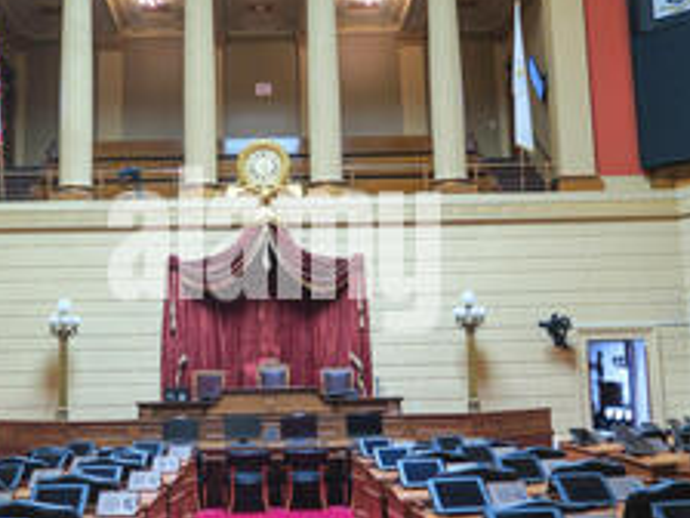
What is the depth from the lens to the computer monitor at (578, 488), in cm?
454.7
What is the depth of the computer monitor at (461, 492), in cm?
445.7
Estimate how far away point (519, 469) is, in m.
5.723
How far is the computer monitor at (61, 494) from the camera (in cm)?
470.7
